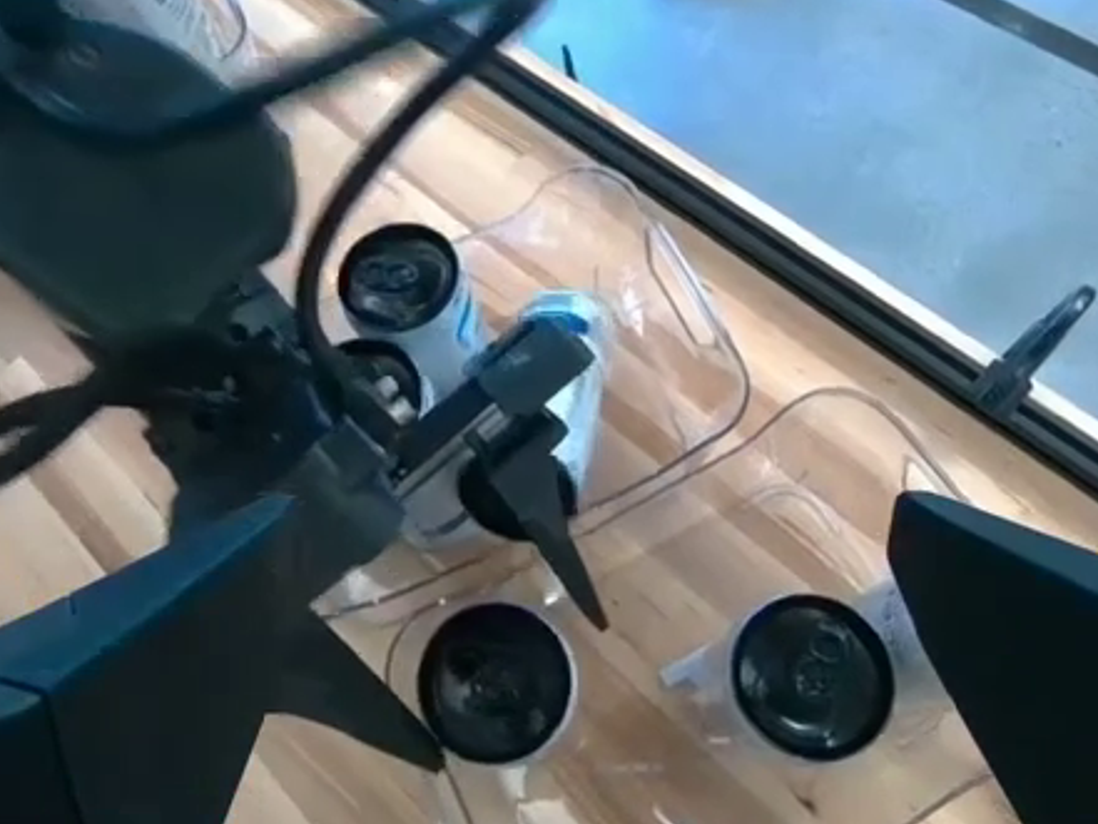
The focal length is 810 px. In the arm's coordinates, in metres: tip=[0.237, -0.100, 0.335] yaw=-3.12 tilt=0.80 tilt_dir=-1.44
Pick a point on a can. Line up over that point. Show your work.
Can: at (409, 307)
Where the gripper would land: (625, 696)
Error right in the picture ~ -0.084 m
Error up in the picture ~ 0.145 m
Picture right, in the arm's axes = (cos(yaw), sin(yaw)) = (cos(-3.12), sin(-3.12)) = (-1.000, -0.022)
Picture up, in the arm's axes = (-sin(yaw), cos(yaw)) = (0.022, -1.000)
Move = error right * picture right + error up * picture up = -0.084 * (-1.000, -0.022) + 0.145 * (0.022, -1.000) = (0.087, -0.143) m
Target = tip + move = (0.237, -0.100) + (0.087, -0.143) = (0.324, -0.243) m
Length of the move = sqrt(0.087**2 + (-0.143)**2) = 0.167 m
Lined up before moving (within 0.02 m)? 0.167 >= 0.02, so no
